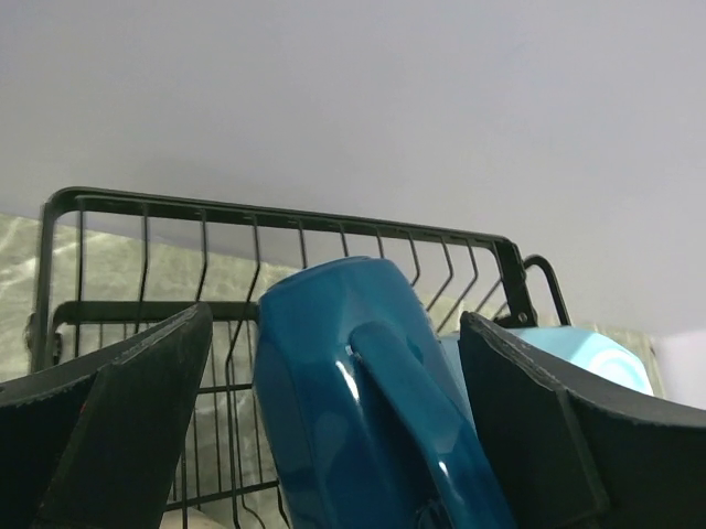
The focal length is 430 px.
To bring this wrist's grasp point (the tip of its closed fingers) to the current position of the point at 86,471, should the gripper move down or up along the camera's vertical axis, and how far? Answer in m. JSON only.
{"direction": "down", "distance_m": 0.021}

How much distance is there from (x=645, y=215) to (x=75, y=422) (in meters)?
0.47

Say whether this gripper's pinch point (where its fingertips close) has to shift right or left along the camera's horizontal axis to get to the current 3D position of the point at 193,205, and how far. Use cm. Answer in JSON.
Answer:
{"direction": "left", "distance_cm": 6.5}

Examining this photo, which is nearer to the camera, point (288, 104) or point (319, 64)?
point (319, 64)

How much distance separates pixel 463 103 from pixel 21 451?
0.27 meters

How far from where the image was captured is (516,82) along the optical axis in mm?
255

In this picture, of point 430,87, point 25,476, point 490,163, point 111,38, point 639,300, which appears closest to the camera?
point 25,476

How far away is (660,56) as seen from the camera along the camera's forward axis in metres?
0.24

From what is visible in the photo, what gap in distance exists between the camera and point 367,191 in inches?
14.10

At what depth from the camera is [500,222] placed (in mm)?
409

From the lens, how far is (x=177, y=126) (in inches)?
11.17

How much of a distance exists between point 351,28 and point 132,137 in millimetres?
169

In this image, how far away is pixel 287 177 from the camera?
33.9 centimetres

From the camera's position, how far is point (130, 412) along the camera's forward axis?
0.314 ft

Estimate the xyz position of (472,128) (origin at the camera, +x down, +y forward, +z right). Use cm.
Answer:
(-9.4, 29.1, 8.2)

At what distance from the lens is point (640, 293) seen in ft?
1.99

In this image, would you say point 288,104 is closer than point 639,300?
Yes

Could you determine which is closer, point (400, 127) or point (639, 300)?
point (400, 127)

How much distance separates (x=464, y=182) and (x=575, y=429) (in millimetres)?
299

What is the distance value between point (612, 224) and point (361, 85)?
30.4cm

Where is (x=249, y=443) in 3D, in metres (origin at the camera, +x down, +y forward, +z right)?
(0.160, 0.391, -0.092)

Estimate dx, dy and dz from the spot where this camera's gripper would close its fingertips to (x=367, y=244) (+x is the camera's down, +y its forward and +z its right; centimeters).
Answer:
(-4.2, 30.3, 2.3)

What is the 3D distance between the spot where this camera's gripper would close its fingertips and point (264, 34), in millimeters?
162

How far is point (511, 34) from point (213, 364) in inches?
13.40

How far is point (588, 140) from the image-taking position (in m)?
0.30

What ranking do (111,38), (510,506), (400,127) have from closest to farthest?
(510,506), (111,38), (400,127)

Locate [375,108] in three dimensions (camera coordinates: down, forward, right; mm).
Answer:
(-101, 273, 15)
